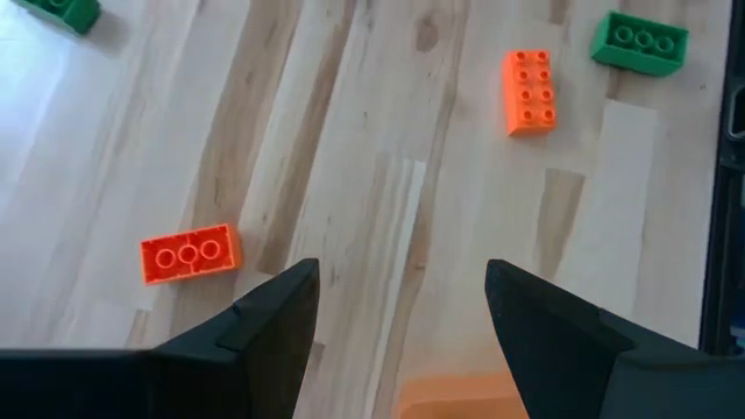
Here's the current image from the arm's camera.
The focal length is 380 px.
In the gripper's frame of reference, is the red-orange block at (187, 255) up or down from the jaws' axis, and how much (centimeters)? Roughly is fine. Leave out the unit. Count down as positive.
6
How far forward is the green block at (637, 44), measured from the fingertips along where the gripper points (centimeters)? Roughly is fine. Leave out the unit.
23
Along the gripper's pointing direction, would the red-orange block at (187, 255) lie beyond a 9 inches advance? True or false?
false
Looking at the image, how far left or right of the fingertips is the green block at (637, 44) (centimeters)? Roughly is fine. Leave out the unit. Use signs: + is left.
-20
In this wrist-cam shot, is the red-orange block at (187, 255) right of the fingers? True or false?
false
